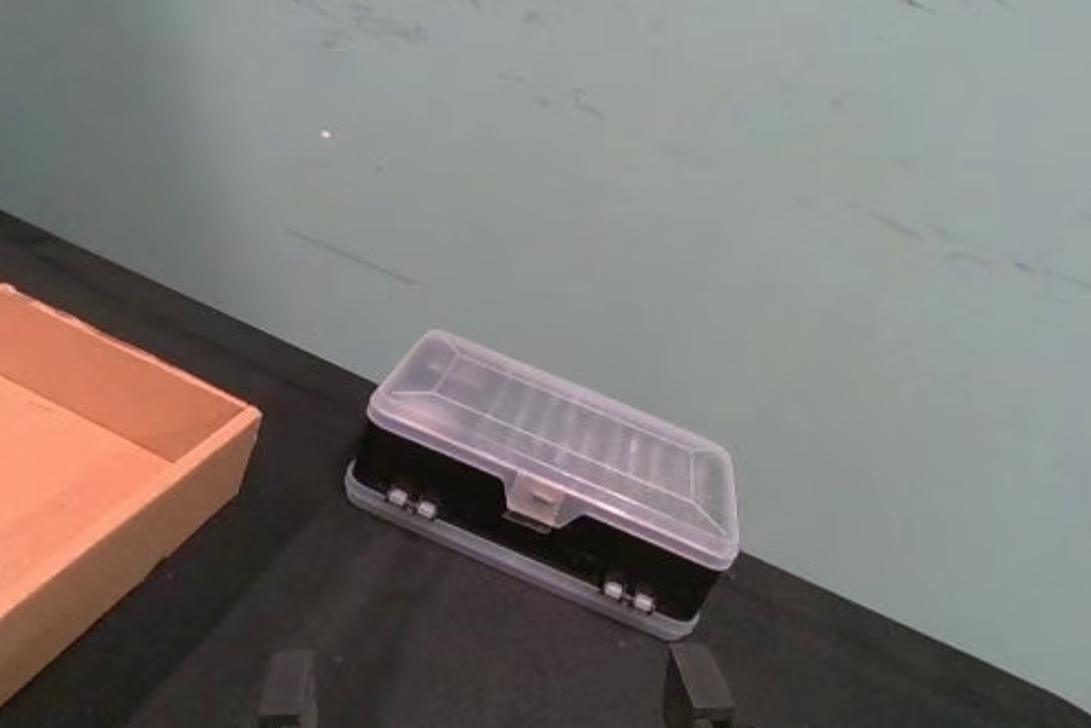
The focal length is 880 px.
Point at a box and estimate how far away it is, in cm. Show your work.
Pixel: (576, 492)
Edges: (370, 405), (733, 559)
Apparent size = √((733 − 370)² + (559 − 405)²) = 394 px
True size ≈ 15.0 cm
Distance = focal length × true size / apparent size = 880 × 15.0 / 394 = 33.5 cm
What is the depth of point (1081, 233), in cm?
54.6
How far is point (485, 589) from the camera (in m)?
0.342
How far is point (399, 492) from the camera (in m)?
0.351
